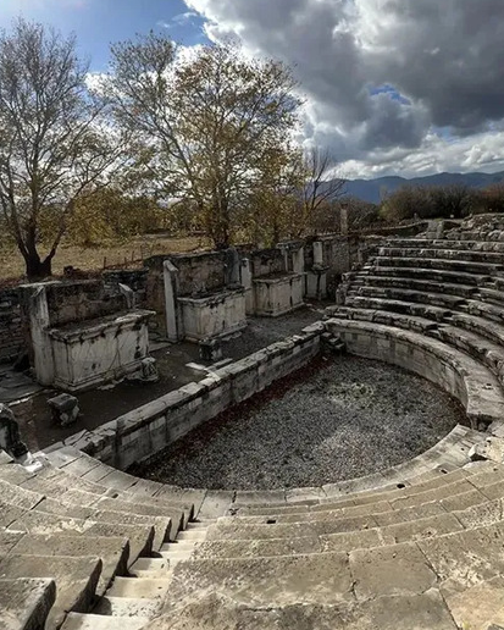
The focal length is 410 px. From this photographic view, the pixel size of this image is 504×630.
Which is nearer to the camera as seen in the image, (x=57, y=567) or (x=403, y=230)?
(x=57, y=567)

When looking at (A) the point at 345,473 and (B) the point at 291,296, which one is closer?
(A) the point at 345,473

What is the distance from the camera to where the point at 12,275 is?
16.0 m

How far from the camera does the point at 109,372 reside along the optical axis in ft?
28.3

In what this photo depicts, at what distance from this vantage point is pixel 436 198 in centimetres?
3835

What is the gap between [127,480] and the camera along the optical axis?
569 cm

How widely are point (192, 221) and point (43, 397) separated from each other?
36.5 ft

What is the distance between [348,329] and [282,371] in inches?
86.1

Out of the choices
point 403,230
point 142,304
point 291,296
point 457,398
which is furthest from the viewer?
point 403,230

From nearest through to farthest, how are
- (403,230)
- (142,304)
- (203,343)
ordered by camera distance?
(203,343)
(142,304)
(403,230)

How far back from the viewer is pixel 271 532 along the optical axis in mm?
3611

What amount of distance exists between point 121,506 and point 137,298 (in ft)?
24.0

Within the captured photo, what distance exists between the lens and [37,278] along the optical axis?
14.1m

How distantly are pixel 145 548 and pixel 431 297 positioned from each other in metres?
9.29

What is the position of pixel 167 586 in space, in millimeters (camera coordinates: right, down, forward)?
(-483, 1591, 2785)

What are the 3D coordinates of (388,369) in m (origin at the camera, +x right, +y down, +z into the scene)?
(3.18, 1.18, 9.52)

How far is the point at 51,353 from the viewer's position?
27.0 ft

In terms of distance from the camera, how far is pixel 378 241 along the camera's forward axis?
1675 centimetres

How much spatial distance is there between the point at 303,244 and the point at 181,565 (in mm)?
12703

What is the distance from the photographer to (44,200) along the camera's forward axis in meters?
14.0

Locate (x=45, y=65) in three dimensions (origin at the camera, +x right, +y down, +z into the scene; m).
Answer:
(-6.64, -8.13, 12.96)

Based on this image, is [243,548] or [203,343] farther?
[203,343]

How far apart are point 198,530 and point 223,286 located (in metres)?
8.31
